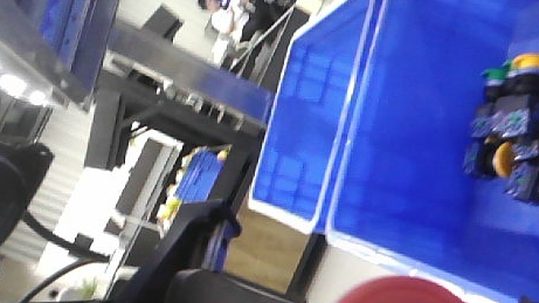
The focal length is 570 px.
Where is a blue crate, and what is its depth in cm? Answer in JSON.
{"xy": [316, 100], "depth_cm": 104.5}
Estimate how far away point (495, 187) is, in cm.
61.7
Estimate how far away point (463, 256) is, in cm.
63.6
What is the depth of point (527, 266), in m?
0.546
